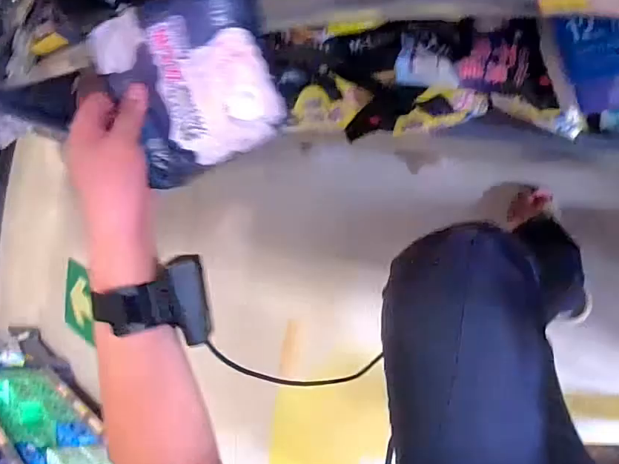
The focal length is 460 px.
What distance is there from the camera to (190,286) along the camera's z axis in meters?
0.347

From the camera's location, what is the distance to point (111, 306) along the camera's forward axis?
1.042 feet

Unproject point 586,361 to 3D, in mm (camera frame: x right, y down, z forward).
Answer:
(535, 278, 763)

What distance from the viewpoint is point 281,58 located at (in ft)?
2.239

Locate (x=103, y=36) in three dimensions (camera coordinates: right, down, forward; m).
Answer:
(-0.187, -0.152, 0.333)

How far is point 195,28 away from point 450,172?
680 millimetres

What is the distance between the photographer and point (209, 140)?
0.369m

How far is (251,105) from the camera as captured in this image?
1.200 feet

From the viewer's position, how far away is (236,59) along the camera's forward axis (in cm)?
35.1

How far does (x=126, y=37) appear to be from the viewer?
332 millimetres

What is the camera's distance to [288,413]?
1062mm

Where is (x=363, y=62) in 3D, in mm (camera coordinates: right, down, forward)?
(73, -247, 634)

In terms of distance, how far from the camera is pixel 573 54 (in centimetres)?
34.5
